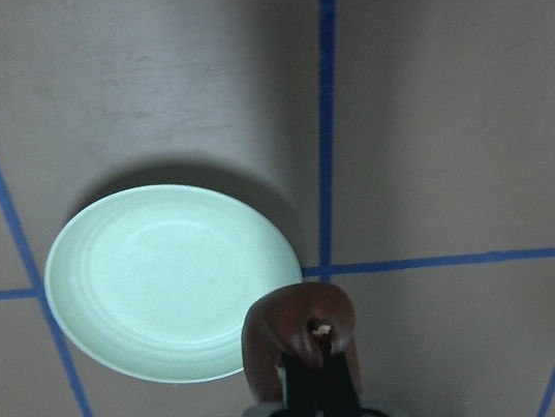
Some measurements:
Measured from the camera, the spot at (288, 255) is 37 centimetres away.
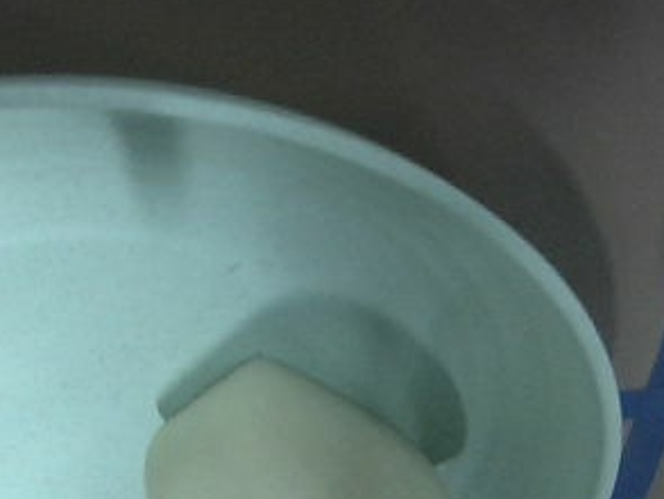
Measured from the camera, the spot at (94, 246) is 18 centimetres away.
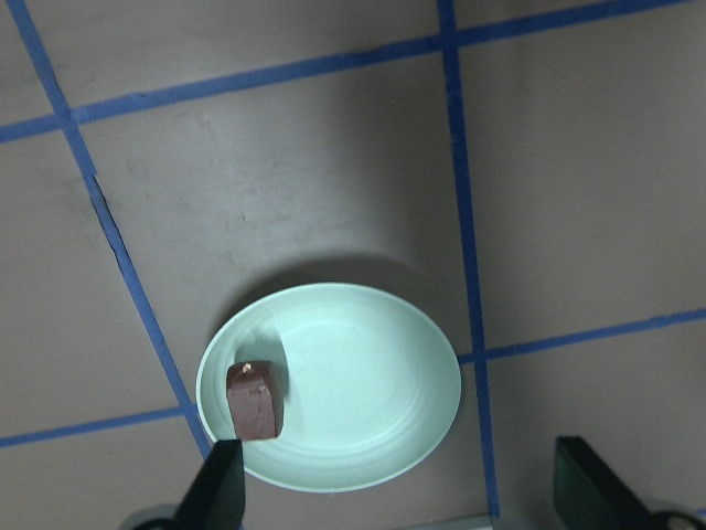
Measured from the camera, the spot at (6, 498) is 45 centimetres away.
